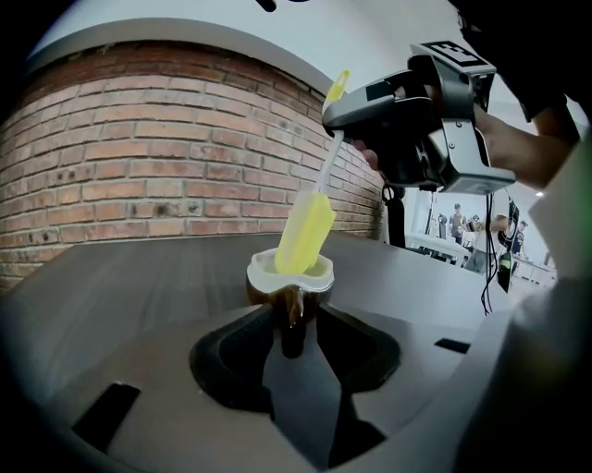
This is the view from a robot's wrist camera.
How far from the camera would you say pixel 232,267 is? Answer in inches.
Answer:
10.3 inches.
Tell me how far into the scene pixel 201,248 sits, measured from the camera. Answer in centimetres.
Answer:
31.8 centimetres.
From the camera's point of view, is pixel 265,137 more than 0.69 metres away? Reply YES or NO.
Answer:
NO.
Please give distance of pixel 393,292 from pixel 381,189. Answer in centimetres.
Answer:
114.1 centimetres.
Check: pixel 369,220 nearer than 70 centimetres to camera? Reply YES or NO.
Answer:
NO.
